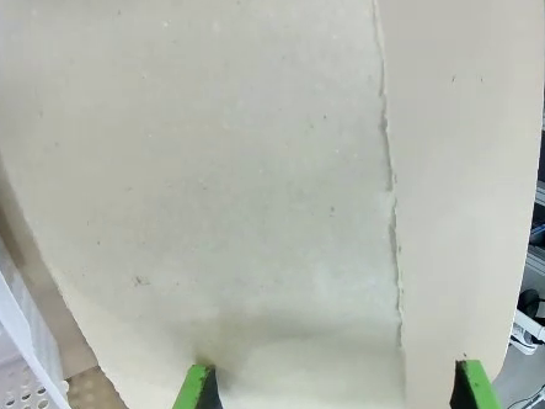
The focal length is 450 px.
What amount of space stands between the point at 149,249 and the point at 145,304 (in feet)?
0.074

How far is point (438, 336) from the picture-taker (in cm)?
41.8

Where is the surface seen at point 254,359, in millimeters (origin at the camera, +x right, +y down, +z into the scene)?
(-7, 51, 141)

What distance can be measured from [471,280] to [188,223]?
366 millimetres

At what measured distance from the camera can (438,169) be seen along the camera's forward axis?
33.7cm

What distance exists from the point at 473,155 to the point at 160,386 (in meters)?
0.304

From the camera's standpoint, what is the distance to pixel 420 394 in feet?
1.471

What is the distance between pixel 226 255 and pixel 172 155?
32mm

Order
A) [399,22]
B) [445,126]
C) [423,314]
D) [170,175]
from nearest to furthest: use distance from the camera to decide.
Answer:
[170,175], [399,22], [445,126], [423,314]

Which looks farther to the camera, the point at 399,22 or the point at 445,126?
the point at 445,126

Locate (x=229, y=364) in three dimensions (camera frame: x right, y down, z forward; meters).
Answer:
(-0.015, 0.054, 0.145)

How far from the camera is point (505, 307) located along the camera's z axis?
454 mm

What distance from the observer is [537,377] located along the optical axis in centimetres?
229.4

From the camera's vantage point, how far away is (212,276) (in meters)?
0.130

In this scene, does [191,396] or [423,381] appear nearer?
[191,396]

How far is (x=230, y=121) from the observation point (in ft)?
0.355

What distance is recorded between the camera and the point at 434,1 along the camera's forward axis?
28.2cm

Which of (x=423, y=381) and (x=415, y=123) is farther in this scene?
(x=423, y=381)

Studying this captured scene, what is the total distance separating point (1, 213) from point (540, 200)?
154.0 centimetres

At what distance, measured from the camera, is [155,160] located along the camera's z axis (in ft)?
0.381

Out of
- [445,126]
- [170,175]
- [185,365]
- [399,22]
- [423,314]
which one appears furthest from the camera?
[423,314]

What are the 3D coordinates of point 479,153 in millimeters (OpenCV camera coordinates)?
(174, -46, 349)

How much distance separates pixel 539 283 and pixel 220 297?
2222 mm
